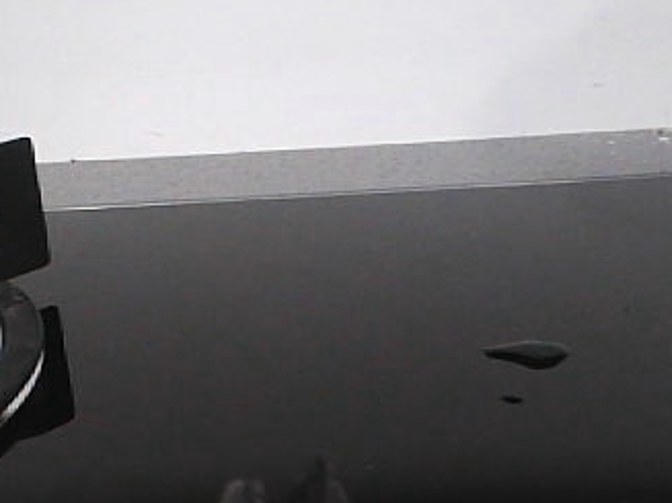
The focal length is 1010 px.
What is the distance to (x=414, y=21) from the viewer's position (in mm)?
537

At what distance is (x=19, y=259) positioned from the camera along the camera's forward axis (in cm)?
37.1

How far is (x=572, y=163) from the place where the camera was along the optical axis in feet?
1.70

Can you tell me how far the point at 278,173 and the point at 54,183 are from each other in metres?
0.12

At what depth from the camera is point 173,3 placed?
52.4cm

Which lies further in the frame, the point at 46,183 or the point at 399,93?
the point at 399,93

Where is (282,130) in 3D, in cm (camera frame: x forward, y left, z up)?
(55.6, 2.9, 6.7)

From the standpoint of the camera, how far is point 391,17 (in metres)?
0.54

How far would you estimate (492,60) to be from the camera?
21.59 inches

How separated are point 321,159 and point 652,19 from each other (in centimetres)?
18.8

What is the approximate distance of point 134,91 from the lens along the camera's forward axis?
0.54 m

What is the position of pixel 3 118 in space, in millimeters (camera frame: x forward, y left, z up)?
(542, 180, 72)

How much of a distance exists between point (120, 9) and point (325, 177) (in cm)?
13.9

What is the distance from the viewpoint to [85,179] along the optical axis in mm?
523

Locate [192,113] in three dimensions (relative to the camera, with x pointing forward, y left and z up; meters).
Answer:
(0.548, 0.078, 0.075)

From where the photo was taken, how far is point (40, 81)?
1.758ft

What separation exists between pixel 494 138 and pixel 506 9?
0.228 ft

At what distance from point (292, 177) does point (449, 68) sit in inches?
4.23

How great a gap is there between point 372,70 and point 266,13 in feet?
0.21
